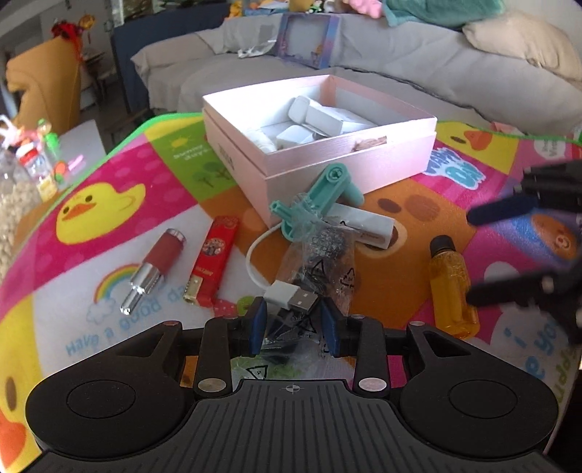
Which sits further from the lens, the surface at (316, 82) or the open pink box located at (349, 164)?
Answer: the surface at (316, 82)
Out of the colourful duck mat located at (109, 175) and the red-and-silver cylinder located at (155, 269), which is closer in?
Answer: the red-and-silver cylinder
Tell me the distance from the viewpoint to the red lighter located at (213, 262).
Answer: 18.6 cm
Where along the depth axis is the grey sofa located at (437, 73), counting from the camera?
Answer: 72.9 cm
